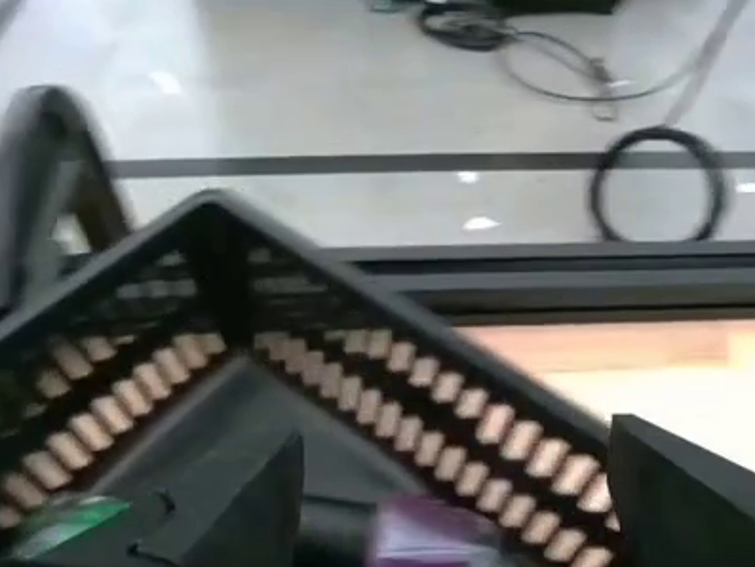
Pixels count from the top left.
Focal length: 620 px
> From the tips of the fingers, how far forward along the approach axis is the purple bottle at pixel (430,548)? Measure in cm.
2.0 cm along the approach axis.
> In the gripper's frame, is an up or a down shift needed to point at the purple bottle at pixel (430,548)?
It's down.
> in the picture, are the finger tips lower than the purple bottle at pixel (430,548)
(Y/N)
N.
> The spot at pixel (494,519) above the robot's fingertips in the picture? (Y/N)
N.
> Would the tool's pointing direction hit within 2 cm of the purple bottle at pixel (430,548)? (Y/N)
N
